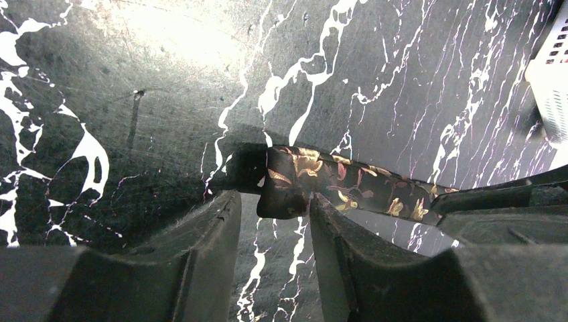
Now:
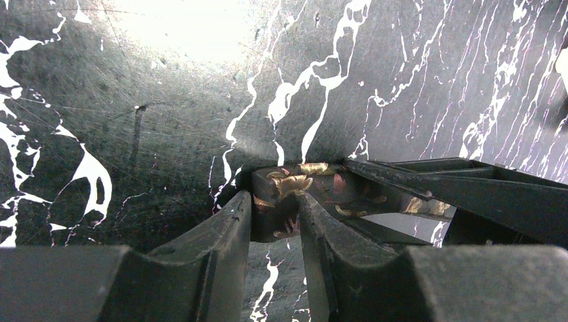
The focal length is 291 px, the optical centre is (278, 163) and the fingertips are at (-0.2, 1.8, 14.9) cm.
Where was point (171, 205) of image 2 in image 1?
[165, 188]
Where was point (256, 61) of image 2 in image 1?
[248, 54]
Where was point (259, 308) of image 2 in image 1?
[246, 294]
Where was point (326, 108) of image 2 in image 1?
[312, 102]
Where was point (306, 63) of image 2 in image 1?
[294, 59]
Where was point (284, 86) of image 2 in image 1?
[273, 80]
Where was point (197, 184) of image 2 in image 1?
[190, 169]
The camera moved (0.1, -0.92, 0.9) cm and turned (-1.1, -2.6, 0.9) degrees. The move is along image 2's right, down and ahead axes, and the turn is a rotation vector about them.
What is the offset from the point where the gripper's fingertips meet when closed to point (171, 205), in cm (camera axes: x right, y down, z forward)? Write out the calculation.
In image 1: (165, 188)
Lens distortion: small
Without the rotation = (165, 188) rotated by (1.1, 2.6, -0.9) degrees = (180, 184)
Disparity in y = 184 - 205 = -21 px
Pixels from centre = 184 - 163 = 21 px
Depth = (focal length * move down - pixels from centre * move ahead) / disparity = (291 * (-0.92) - 21 * 0.9) / (-21) = (-267.72 - 18.9) / (-21) = -286.62 / (-21) = 13.6 cm
Right of the camera = (x - centre x) * depth / focal length = (171 - 278) * 13.6 / 291 = -5.0 cm
Down from the camera = (y - centre y) * depth / focal length = (205 - 163) * 13.6 / 291 = 2.0 cm
Offset = (right, down, depth) - fingertips = (-5.0, 2.0, 13.6) - (-0.2, 1.8, 14.9) = (-4.8, 0.2, -1.3) cm
If I closed now, would that point be between the fingertips? maybe
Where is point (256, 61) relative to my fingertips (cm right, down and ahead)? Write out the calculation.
In image 1: (248, 54)
Lens distortion: small
Without the rotation = (248, 54) rotated by (1.1, 2.6, -0.9) degrees = (259, 48)
Disparity in y = 48 - 61 = -13 px
Pixels from centre = 48 - 163 = -115 px
Depth = (focal length * move down - pixels from centre * move ahead) / disparity = (291 * (-0.92) - (-115) * 0.9) / (-13) = (-267.72 - (-103.5)) / (-13) = -164.22 / (-13) = 12.6 cm
Right of the camera = (x - centre x) * depth / focal length = (256 - 278) * 12.6 / 291 = -1.0 cm
Down from the camera = (y - centre y) * depth / focal length = (61 - 163) * 12.6 / 291 = -4.4 cm
Offset = (right, down, depth) - fingertips = (-1.0, -4.4, 12.6) - (-0.2, 1.8, 14.9) = (-0.8, -6.2, -2.3) cm
If I closed now, would that point be between the fingertips? no
